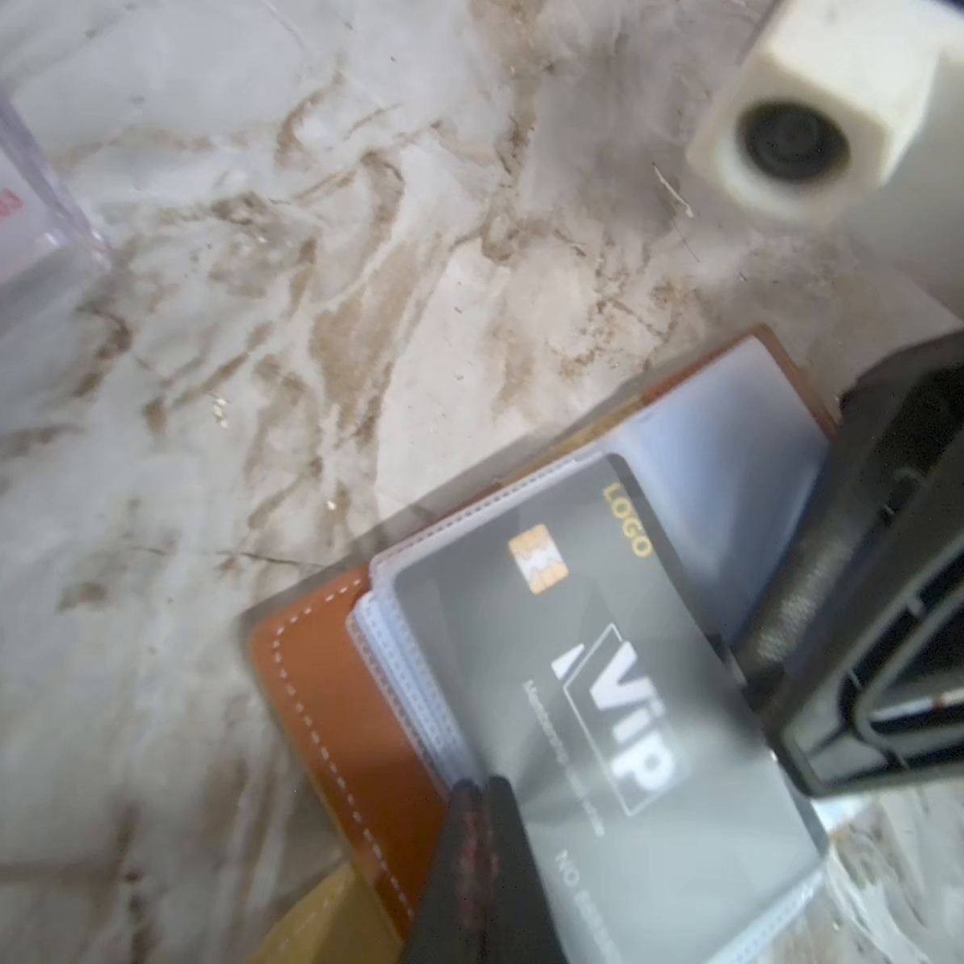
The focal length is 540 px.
relative position of the dark grey Vip card located at (595, 684) wrt fingertips in gripper coords
A: 2.3 cm left / 1.3 cm up / 1.6 cm forward B: 2.3 cm right / 1.3 cm up / 1.6 cm forward
B: 2.3 cm right / 1.3 cm up / 1.6 cm forward

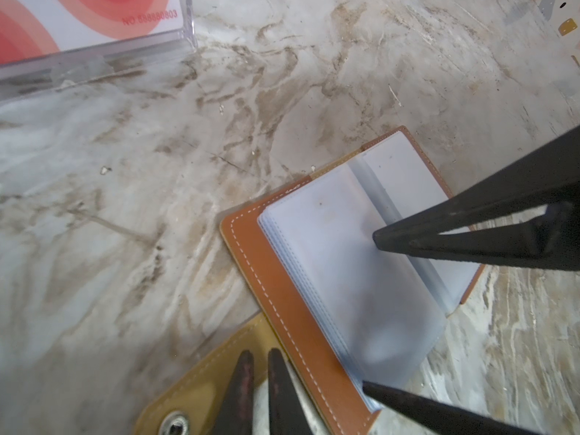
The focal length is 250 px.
relative position of the holder located at (278, 299) wrt fingertips in gripper coords
Report lengths in centimeters.
0.9 cm right / 1.2 cm up / 2.2 cm forward

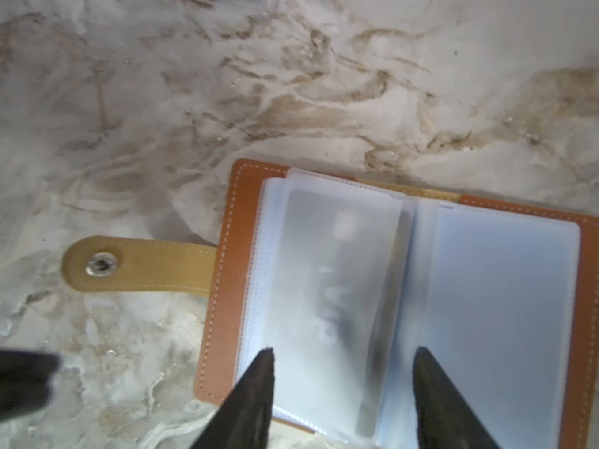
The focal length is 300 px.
relative position of the card holder located at (591, 300) wrt fingertips in gripper coords
A: 9.6 cm right / 0.3 cm up / 2.1 cm forward B: 9.6 cm left / 0.3 cm up / 2.1 cm forward
A: 9.6 cm right / 0.3 cm up / 2.1 cm forward

